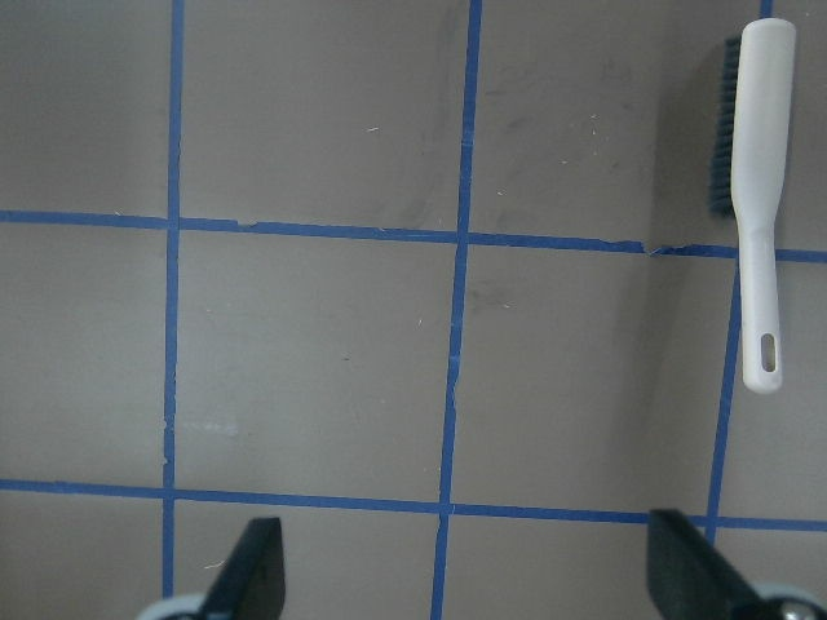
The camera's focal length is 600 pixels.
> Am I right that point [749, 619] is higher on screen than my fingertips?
no
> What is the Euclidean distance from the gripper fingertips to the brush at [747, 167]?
approximately 406 millimetres
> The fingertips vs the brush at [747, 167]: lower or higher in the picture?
lower
